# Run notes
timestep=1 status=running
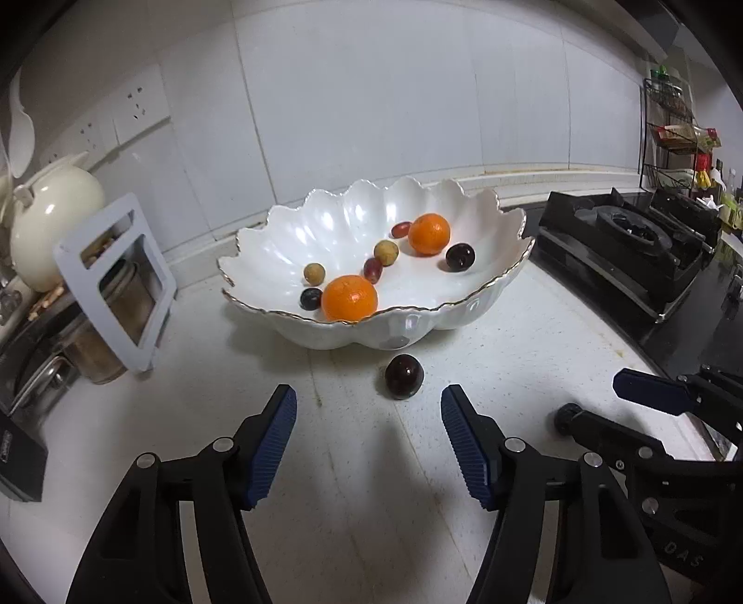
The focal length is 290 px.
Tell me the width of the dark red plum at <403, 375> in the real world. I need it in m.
0.026

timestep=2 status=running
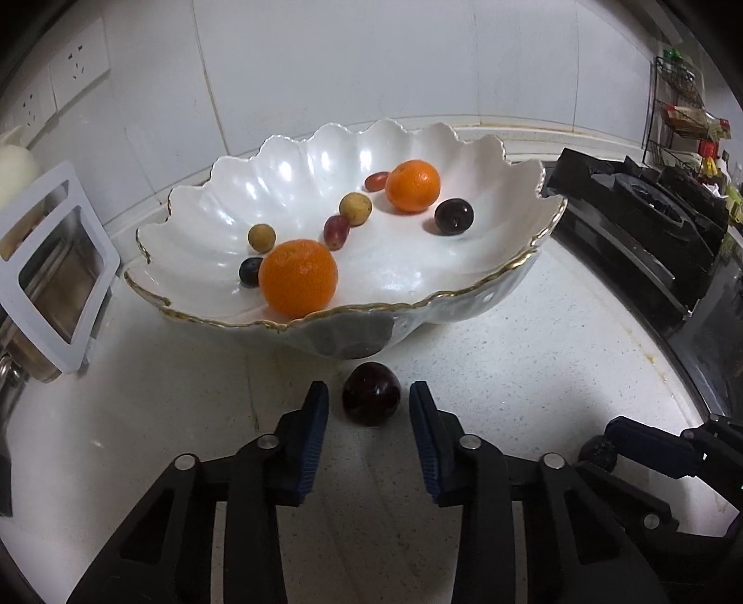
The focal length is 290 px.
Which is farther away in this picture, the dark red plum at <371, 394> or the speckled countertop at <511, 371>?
speckled countertop

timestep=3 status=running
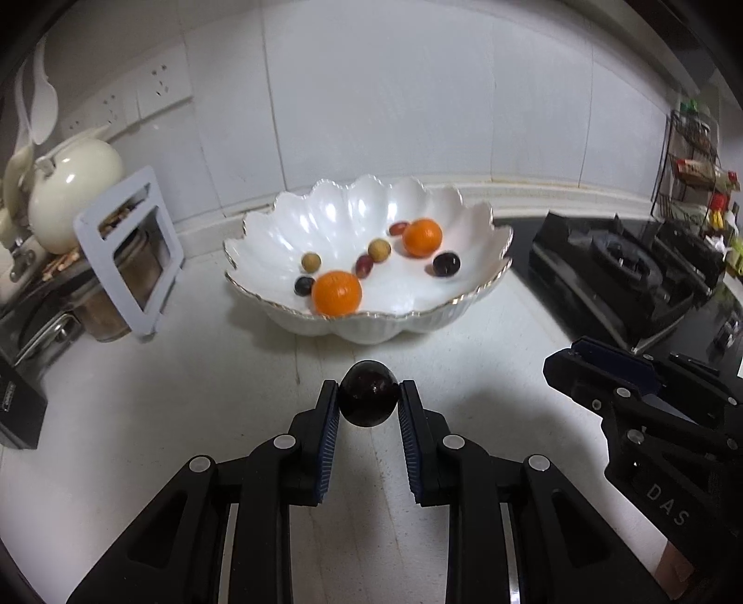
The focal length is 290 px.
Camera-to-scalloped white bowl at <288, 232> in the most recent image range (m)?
0.330

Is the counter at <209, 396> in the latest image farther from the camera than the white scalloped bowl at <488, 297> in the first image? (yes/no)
Yes

